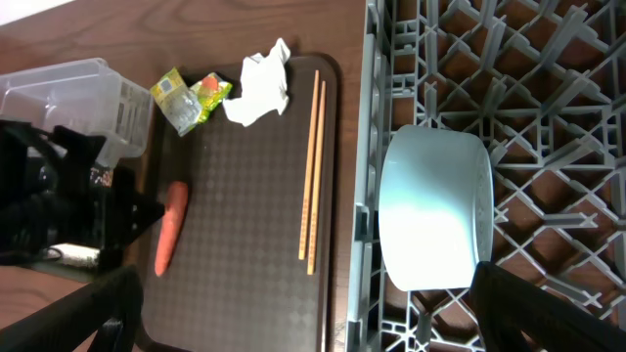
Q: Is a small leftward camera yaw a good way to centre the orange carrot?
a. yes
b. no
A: a
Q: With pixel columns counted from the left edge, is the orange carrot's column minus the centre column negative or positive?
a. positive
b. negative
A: b
